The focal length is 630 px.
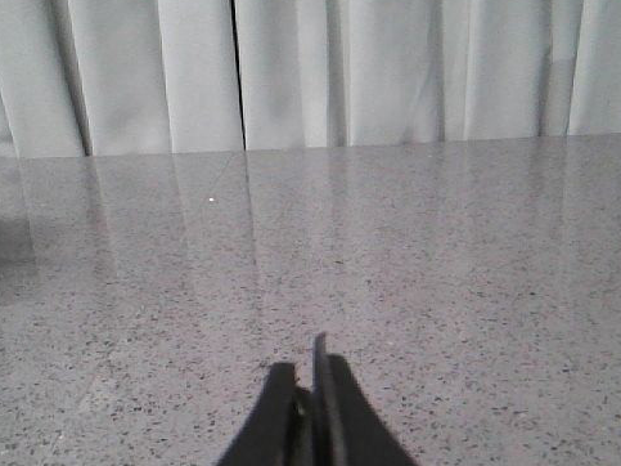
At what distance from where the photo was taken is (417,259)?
438mm

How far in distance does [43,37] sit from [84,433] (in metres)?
0.588

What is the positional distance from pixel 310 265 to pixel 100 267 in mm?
151

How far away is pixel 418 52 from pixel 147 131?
338 mm

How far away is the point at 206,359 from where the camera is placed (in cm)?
32.7

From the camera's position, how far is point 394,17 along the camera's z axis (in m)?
0.711

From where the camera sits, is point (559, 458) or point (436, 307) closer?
point (559, 458)

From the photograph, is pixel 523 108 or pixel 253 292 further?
pixel 523 108

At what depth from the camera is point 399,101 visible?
75.1 cm

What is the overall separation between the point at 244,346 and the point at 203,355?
0.022 metres

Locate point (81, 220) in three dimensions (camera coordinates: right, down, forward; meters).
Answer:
(-0.200, -0.011, 0.552)

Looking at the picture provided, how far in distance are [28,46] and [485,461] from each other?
69.0cm

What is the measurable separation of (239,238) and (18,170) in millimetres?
375

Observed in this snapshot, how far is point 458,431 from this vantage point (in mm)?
265

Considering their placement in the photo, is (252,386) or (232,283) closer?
(252,386)

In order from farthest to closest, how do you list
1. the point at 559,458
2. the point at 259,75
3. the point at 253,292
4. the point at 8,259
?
the point at 259,75 > the point at 8,259 > the point at 253,292 > the point at 559,458

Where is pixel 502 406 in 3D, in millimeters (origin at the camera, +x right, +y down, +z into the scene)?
(84, 76, 281)

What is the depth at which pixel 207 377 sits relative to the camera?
1.019ft

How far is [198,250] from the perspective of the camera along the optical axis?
1.551ft

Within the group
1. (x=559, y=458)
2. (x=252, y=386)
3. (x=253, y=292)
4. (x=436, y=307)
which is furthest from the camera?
(x=253, y=292)

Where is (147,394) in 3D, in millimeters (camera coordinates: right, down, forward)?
(-78, 77, 300)

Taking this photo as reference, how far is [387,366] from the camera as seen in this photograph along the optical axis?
313 mm

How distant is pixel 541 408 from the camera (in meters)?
0.277
